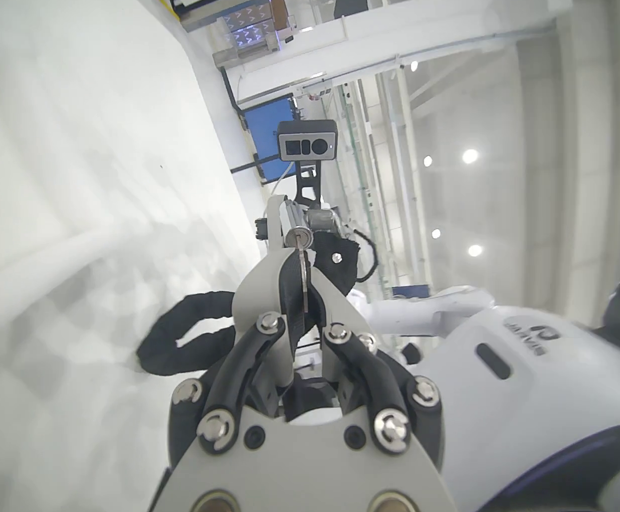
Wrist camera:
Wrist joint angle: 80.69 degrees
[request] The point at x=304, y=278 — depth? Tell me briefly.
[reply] It's 12.4 centimeters away.
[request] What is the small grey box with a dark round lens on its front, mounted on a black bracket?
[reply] It is a camera.
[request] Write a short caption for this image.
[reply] Two robot grippers meeting over a white surface
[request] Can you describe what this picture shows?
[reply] A robot gripper reaches forward beside a white surface, facing another robot arm with a camera mounted on it, in a bright room with ceiling lights.
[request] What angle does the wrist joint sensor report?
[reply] The wrist joint angle is 80.69 degrees.
